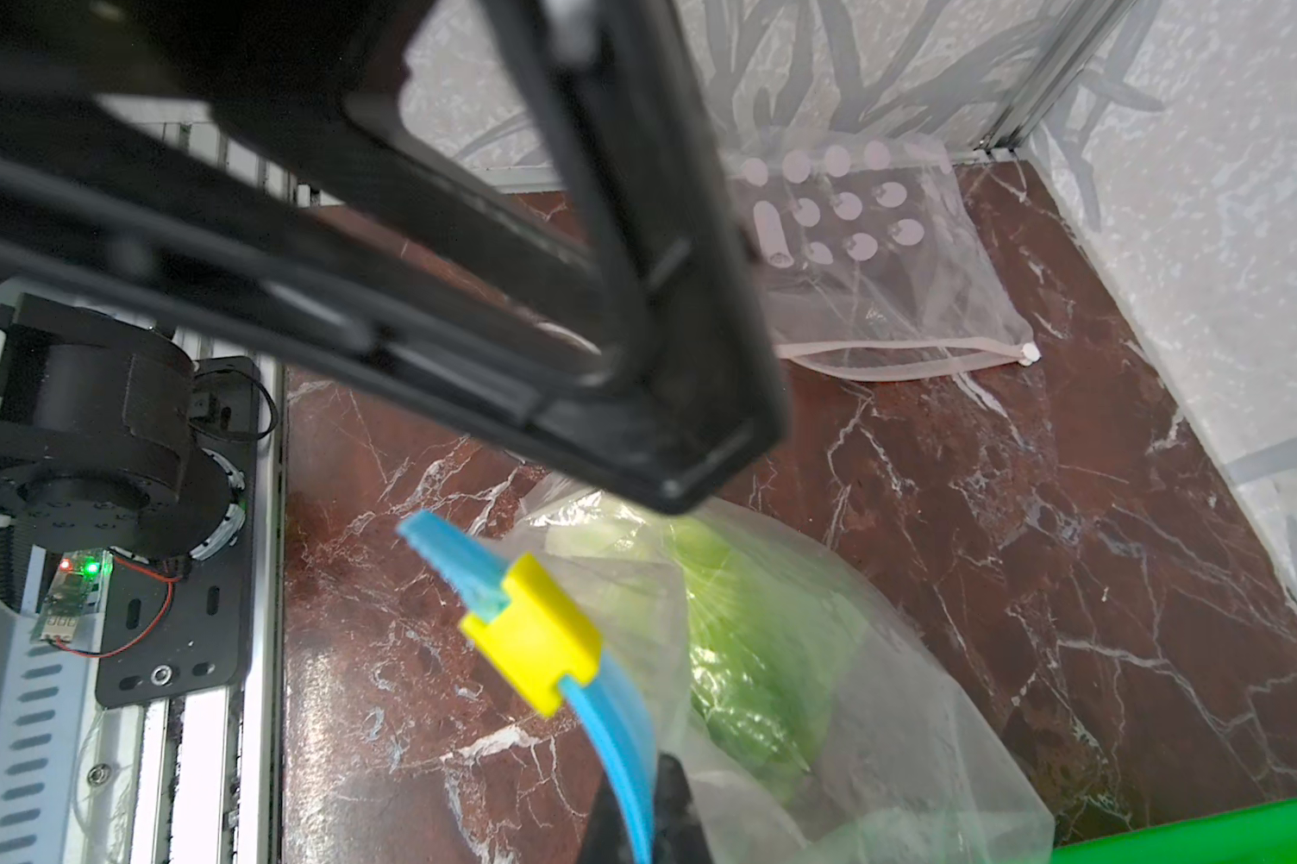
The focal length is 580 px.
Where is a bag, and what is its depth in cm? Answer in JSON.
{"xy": [883, 298], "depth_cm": 48.5}
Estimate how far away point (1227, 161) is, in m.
0.474
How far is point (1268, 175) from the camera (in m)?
0.452
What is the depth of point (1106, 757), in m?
0.375
